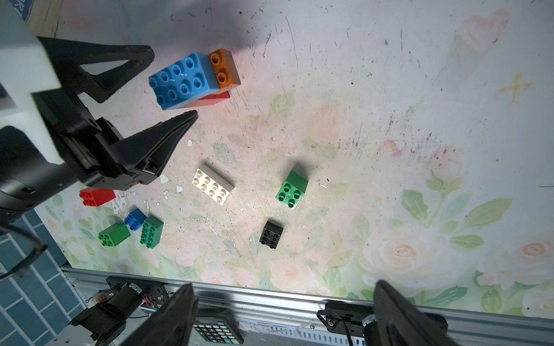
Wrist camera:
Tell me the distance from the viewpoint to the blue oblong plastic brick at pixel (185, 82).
0.192m
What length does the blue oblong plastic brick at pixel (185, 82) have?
0.067m
